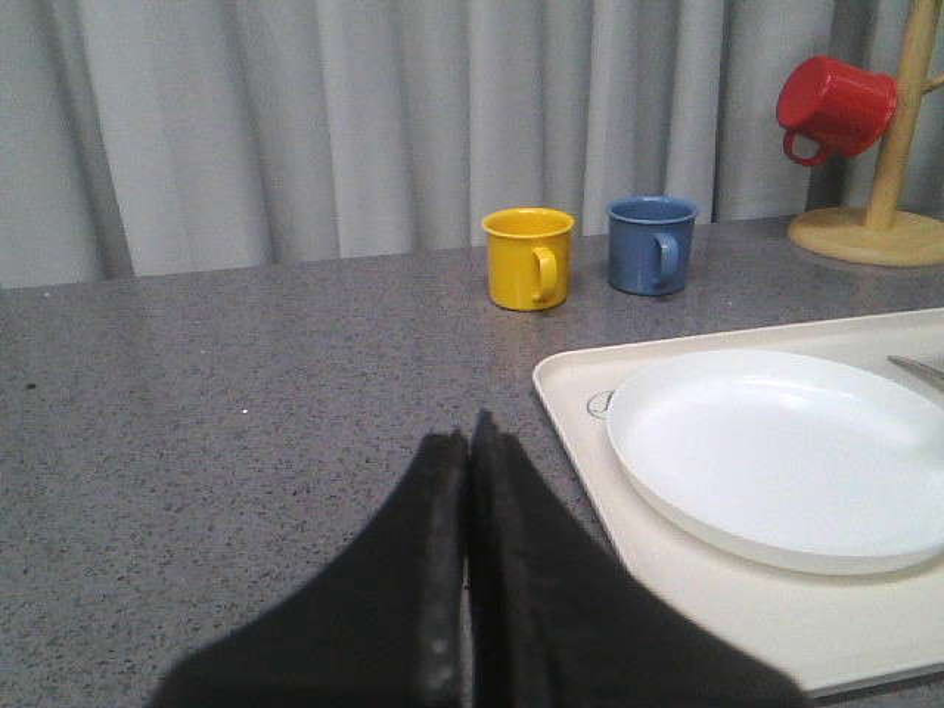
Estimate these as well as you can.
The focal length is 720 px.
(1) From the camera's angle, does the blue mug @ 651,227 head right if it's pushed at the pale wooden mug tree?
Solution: Yes
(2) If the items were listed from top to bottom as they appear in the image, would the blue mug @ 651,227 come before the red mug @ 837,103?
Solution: No
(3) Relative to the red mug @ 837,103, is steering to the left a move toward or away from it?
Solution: Away from
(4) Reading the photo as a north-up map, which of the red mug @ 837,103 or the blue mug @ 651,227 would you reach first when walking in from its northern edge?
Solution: The red mug
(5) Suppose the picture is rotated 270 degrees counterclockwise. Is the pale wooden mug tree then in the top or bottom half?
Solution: Bottom
